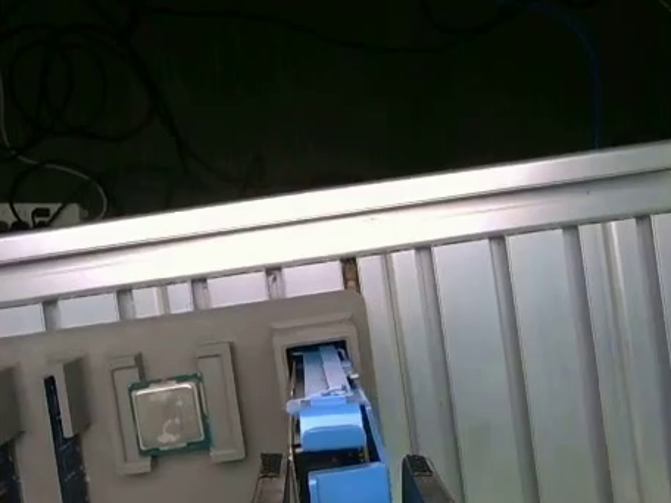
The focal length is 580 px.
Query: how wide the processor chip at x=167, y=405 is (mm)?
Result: 34 mm.
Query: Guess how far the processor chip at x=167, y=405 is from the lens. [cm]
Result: 28.7 cm.
